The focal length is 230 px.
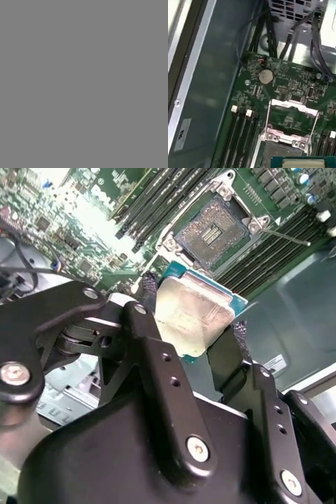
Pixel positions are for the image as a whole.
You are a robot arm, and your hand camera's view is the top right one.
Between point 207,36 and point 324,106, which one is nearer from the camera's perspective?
point 207,36

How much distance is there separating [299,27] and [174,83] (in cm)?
21.8

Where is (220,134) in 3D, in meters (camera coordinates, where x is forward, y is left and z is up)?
(0.327, 0.043, -0.069)

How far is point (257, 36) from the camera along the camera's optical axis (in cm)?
35.3

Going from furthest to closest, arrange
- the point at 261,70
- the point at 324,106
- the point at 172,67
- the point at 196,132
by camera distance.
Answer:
the point at 261,70
the point at 324,106
the point at 196,132
the point at 172,67

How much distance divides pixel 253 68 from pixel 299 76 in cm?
6.7

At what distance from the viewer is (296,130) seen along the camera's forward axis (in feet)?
1.019

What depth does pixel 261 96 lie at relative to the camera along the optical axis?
0.326 meters

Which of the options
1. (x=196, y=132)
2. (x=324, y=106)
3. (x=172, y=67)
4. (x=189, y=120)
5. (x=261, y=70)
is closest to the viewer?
(x=172, y=67)

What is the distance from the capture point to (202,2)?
0.630 feet

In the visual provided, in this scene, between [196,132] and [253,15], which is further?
[253,15]

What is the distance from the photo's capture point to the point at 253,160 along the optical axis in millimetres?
313

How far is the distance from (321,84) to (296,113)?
5.4cm

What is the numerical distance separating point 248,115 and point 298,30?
14.7 cm

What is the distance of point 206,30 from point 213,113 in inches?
4.89

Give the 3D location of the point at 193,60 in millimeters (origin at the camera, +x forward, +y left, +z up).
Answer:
(188, 44, 18)

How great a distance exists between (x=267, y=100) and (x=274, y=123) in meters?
0.034

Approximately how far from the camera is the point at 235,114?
1.055ft

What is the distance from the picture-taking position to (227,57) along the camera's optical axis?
0.277 metres

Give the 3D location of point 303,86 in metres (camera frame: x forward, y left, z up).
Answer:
(0.318, -0.072, -0.003)

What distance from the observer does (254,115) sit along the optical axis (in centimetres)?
31.0

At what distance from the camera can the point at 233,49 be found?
0.294 m

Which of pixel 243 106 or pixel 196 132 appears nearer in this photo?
pixel 196 132
